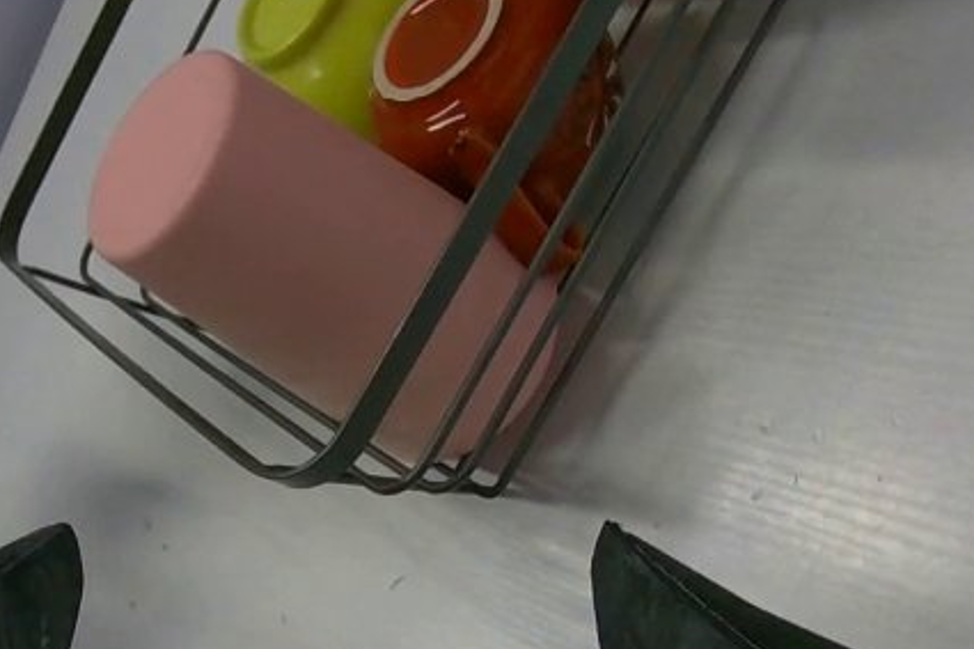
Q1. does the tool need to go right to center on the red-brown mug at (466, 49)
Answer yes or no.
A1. Yes

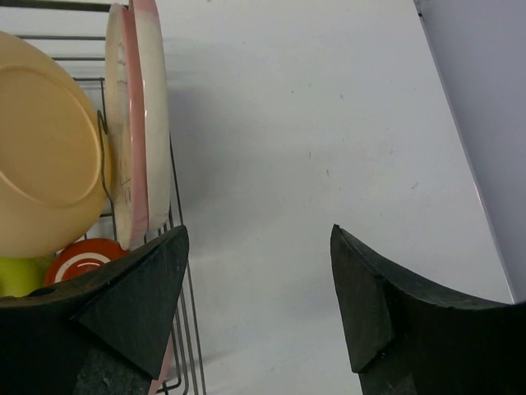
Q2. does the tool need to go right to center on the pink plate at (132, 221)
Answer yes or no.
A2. No

